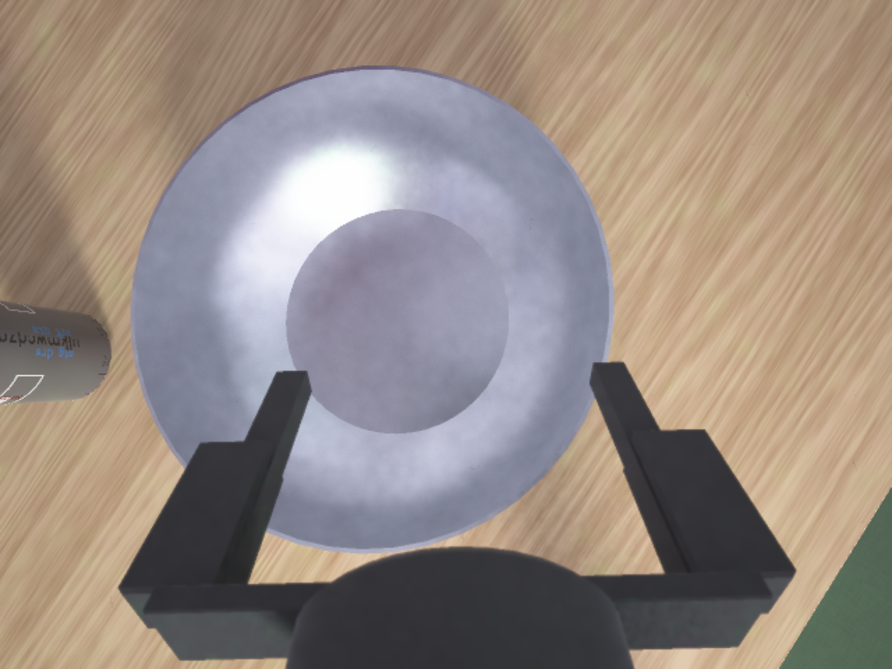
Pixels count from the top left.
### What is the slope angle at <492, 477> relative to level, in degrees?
70

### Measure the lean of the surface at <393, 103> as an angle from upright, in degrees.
10

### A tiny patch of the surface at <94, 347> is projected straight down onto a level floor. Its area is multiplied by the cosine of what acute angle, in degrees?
90

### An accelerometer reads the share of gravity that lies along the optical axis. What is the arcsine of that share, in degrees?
83

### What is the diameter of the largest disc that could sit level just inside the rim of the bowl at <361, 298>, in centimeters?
24.6

